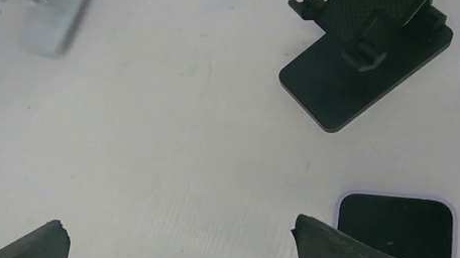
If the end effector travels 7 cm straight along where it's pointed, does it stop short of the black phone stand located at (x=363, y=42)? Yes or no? Yes.
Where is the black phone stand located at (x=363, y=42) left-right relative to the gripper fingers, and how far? 4.4 in right, more or less.
